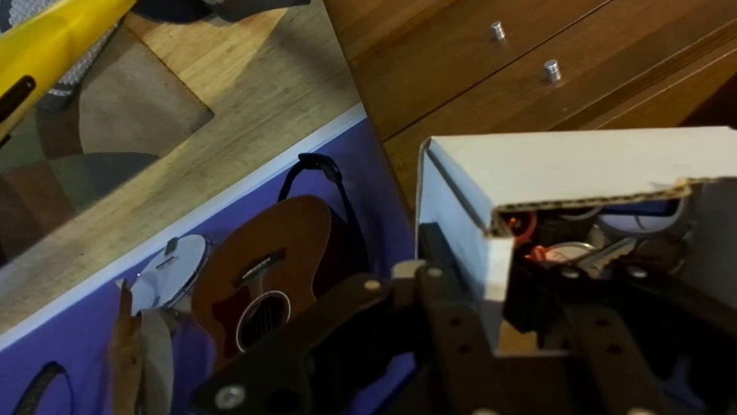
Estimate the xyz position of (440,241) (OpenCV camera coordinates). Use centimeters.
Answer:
(2.5, 1.2, 15.2)

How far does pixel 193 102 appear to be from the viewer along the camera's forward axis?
1359 mm

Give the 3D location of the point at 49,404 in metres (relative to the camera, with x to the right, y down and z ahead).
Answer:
(-0.820, 0.507, 1.158)

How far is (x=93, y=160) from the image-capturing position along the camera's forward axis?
1406 mm

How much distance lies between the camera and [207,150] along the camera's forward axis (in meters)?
1.45

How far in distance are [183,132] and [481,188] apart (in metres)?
1.44

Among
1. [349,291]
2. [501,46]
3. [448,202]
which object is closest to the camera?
[349,291]

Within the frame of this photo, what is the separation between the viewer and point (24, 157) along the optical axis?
1363mm

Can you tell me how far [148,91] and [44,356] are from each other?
932mm

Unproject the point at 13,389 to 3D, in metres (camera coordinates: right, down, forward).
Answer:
(-1.113, 0.573, 1.413)

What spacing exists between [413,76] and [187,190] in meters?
1.17

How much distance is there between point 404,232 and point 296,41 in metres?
0.69

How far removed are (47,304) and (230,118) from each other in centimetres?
105.7

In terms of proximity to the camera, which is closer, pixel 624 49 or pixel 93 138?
pixel 624 49

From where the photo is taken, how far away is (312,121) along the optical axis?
145.5 centimetres

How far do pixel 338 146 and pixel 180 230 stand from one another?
0.65 metres

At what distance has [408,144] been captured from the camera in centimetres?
48.5

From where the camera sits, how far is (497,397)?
7.3 cm

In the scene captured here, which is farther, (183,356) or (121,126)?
(121,126)

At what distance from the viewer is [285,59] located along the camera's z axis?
133.6 centimetres

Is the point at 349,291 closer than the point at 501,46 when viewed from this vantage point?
Yes

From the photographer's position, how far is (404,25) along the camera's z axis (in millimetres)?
689

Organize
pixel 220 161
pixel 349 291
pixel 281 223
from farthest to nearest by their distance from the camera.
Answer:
pixel 220 161
pixel 281 223
pixel 349 291
